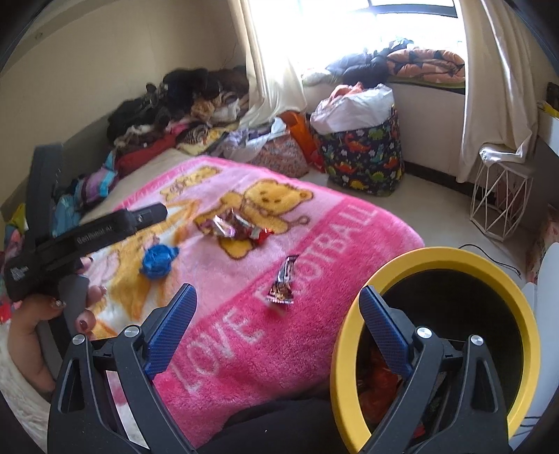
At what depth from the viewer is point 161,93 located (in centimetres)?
131.0

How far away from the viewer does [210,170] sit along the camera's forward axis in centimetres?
68.9

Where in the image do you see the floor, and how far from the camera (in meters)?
[436, 209], 0.968 meters

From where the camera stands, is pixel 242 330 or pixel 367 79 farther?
pixel 367 79

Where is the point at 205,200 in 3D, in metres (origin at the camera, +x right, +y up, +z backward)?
(-0.173, 0.069, -0.495)

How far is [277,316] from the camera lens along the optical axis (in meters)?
0.235

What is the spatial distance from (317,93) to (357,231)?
5.175 ft

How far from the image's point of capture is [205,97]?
1.394 m

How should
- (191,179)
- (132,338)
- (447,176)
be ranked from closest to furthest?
1. (132,338)
2. (191,179)
3. (447,176)

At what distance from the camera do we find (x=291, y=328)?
0.223 metres

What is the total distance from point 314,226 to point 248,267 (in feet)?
0.399

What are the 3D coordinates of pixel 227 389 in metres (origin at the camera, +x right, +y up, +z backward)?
(-0.053, -0.171, -0.178)

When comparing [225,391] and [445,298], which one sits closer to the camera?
[225,391]

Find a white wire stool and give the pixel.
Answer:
(500, 206)

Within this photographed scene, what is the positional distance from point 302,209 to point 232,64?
2.282m

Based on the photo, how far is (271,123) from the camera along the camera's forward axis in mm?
1435

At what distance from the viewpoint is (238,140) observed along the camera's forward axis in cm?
136.1

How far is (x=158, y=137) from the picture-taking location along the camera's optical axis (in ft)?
4.610

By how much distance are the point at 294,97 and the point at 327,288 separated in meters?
1.684
